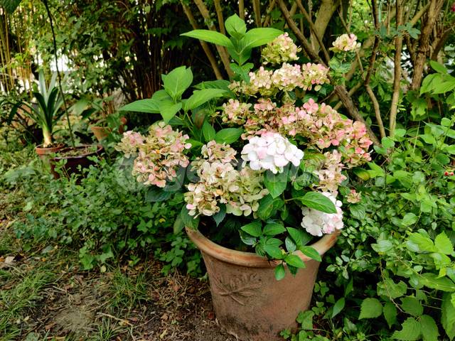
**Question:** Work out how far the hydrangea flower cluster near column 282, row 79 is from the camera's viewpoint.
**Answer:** The camera is 142.5 centimeters from the hydrangea flower cluster near column 282, row 79.

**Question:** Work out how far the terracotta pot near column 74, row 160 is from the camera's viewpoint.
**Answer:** The camera is 246.8 centimeters from the terracotta pot near column 74, row 160.

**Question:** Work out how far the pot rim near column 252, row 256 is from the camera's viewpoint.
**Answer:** The camera is 141.7 centimeters from the pot rim near column 252, row 256.

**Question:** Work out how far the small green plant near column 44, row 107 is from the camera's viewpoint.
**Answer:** The camera is 269.8 centimeters from the small green plant near column 44, row 107.

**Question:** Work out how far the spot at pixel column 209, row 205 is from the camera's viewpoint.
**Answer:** The camera is 132.3 centimeters from the spot at pixel column 209, row 205.

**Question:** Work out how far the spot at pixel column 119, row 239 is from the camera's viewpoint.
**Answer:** The camera is 198.3 centimeters from the spot at pixel column 119, row 239.

